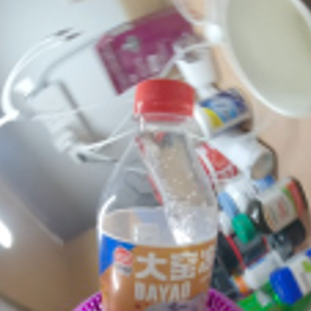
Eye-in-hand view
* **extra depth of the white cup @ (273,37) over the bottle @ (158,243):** 59 millimetres
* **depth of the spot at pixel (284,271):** 288 millimetres
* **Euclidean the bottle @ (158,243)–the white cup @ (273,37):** 155 millimetres
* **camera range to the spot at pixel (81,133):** 575 millimetres
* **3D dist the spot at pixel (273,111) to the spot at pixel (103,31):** 411 millimetres
